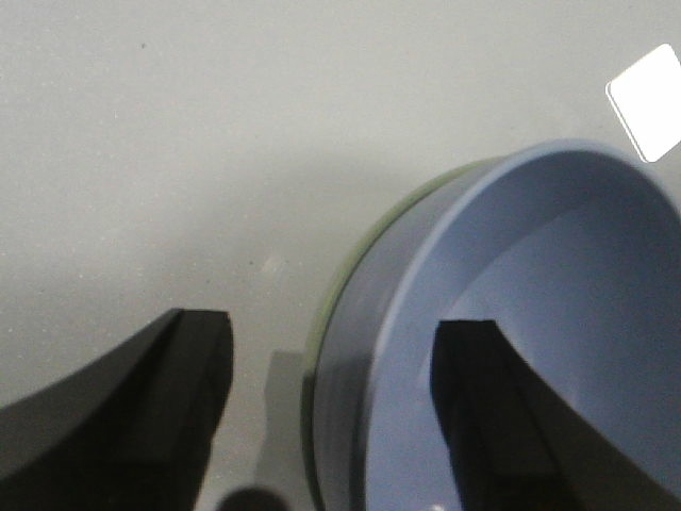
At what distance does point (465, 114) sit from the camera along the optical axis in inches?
8.35

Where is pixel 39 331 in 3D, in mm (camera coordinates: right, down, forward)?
(-94, 31, 165)

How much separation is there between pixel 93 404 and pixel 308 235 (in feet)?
0.386

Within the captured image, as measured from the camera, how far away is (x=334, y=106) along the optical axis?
0.196 meters

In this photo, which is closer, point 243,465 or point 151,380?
point 151,380

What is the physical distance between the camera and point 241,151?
0.185m

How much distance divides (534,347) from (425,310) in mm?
48

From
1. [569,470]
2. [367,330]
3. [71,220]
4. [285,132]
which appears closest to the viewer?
[569,470]

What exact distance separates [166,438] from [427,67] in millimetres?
173

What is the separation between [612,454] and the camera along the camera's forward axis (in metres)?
0.075

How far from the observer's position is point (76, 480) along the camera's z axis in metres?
0.068

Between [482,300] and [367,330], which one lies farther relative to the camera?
[482,300]

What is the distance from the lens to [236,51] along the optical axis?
186 millimetres

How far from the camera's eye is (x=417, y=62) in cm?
20.7

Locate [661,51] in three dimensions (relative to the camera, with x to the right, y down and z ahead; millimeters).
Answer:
(148, -83, 244)

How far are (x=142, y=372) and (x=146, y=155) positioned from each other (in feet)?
0.347

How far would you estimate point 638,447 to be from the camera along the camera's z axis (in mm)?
176

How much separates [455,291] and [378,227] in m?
0.037

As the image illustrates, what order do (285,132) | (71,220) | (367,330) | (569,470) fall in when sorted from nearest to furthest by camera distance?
(569,470) < (367,330) < (71,220) < (285,132)

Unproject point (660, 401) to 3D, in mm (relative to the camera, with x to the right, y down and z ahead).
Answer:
(106, 57, 175)

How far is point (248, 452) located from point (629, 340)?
0.137 m

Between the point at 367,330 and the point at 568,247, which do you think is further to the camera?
the point at 568,247

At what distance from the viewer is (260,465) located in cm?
18.2
